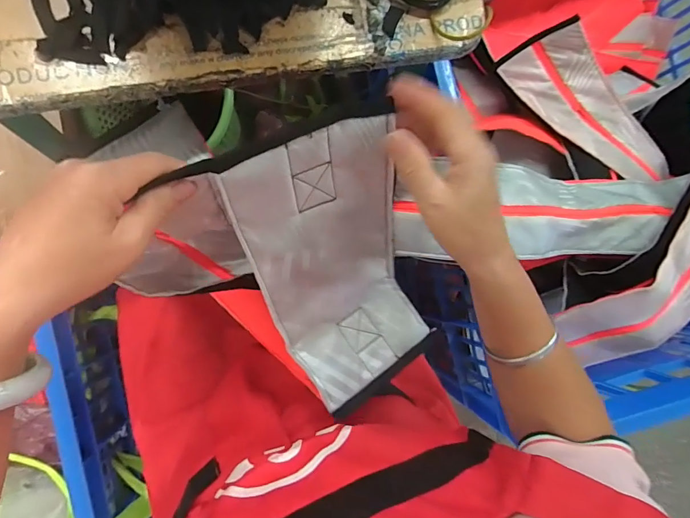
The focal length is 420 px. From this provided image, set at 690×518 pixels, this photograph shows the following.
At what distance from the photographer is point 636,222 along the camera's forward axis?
62.9 centimetres

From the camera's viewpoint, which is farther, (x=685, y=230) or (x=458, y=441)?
(x=685, y=230)

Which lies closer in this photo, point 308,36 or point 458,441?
point 458,441

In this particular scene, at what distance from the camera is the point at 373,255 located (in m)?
0.411

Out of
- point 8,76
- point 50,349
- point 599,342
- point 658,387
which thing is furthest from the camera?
point 658,387

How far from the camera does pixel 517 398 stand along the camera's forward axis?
14.46 inches

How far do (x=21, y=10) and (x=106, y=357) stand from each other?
556 mm

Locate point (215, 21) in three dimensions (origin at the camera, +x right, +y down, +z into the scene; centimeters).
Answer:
(-10.8, -19.7, 35.2)

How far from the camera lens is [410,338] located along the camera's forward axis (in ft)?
1.425

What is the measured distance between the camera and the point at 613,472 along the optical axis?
32.4cm

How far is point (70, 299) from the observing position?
0.234m

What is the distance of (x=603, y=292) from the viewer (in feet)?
2.081

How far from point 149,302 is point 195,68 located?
1.199 ft

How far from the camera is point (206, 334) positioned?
0.599 metres

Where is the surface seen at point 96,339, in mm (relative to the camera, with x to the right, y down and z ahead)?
(-421, 135, 717)

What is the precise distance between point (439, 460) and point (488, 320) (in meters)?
0.115

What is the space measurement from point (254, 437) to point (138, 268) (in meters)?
0.215

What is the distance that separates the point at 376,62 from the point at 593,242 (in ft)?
1.442

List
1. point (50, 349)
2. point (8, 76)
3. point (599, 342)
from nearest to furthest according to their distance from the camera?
point (8, 76), point (50, 349), point (599, 342)

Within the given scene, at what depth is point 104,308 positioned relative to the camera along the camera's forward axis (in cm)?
72.3

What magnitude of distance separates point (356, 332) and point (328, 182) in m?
0.163

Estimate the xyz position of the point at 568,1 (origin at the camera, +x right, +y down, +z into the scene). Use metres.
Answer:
(0.459, -0.528, 0.869)

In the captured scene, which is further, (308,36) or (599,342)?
(599,342)
